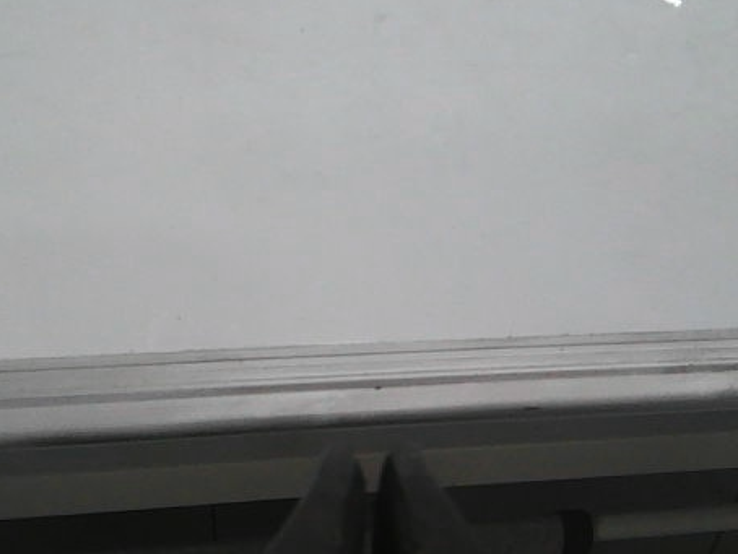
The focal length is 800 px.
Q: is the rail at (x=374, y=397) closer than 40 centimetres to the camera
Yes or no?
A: Yes.
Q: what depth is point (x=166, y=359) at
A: 20.0 centimetres.
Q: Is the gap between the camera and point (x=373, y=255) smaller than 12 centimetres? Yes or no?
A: No.
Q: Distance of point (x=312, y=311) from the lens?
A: 20.8 centimetres.
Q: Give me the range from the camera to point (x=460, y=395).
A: 20.4 centimetres.
